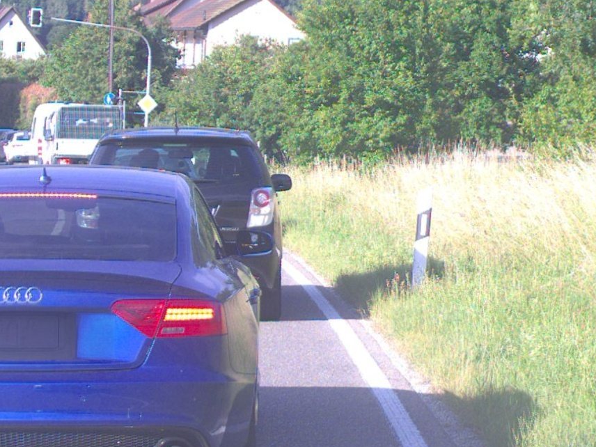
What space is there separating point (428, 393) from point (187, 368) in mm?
5661

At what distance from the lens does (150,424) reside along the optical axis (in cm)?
887

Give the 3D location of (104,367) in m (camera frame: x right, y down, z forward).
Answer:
(-0.73, 0.54, 8.94)

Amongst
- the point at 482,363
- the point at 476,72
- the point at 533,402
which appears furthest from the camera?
the point at 476,72

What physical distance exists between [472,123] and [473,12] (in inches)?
125

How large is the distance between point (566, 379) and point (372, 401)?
1197mm

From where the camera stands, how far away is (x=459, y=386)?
47.4 feet

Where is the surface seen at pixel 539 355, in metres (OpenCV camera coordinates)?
(1.46, 0.79, 14.37)

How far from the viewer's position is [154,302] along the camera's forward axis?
896 cm

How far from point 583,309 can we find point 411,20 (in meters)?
46.1

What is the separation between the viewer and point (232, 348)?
9.06 meters

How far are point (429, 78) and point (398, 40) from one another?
1354mm

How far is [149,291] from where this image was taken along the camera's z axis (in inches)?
352

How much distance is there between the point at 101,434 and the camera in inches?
348

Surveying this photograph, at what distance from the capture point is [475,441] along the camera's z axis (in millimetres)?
12223

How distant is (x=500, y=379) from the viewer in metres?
13.8

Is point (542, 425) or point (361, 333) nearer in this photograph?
point (542, 425)

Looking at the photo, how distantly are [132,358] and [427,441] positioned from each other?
3.47 meters

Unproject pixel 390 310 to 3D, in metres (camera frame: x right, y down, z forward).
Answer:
(0.79, 0.74, 20.47)

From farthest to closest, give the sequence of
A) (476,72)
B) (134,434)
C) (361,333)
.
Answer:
(476,72)
(361,333)
(134,434)

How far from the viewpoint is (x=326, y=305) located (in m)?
21.8

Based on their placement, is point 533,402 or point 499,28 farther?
point 499,28

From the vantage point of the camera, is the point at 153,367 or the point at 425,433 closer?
the point at 153,367
